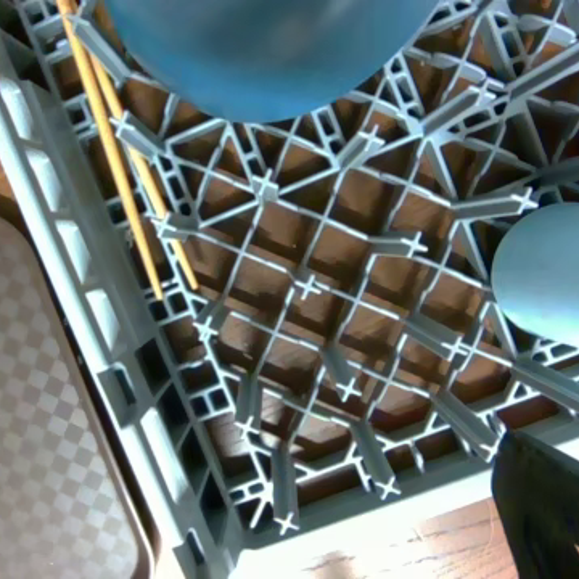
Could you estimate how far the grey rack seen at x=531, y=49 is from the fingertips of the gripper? 12.8 in.
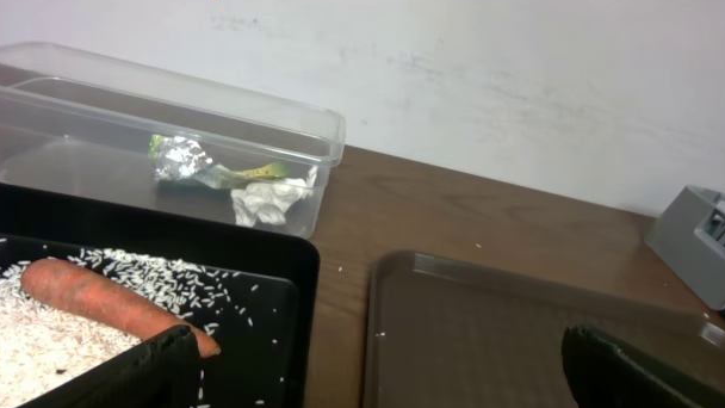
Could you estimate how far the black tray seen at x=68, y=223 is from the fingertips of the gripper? 12.5 in.
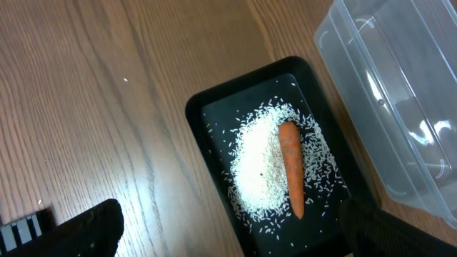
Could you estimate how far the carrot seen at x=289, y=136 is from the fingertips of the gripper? 9.7 in.
